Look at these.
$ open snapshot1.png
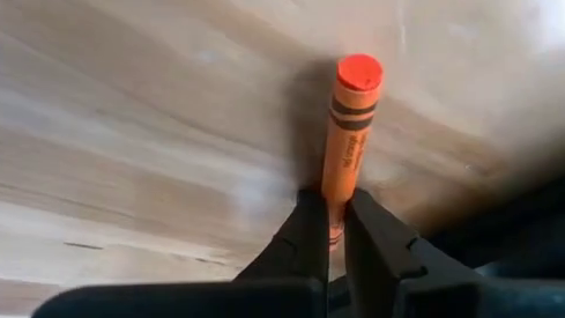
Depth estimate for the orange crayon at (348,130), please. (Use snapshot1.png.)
~77 mm
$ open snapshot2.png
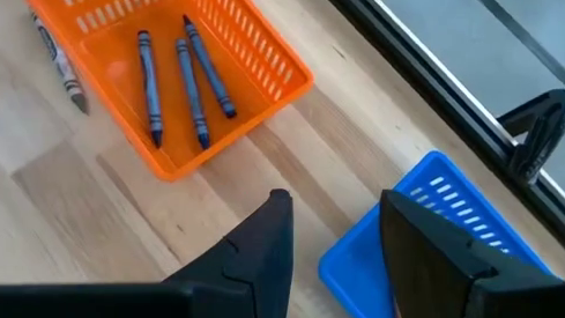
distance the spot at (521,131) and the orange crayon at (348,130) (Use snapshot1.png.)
~56 mm
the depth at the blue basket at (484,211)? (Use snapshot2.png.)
~238 mm
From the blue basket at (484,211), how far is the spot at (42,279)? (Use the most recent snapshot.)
~278 mm
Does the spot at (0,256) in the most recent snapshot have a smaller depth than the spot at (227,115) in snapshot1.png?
nope
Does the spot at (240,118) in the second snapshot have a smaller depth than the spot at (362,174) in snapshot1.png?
nope
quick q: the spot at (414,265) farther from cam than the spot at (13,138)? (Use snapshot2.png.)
nope
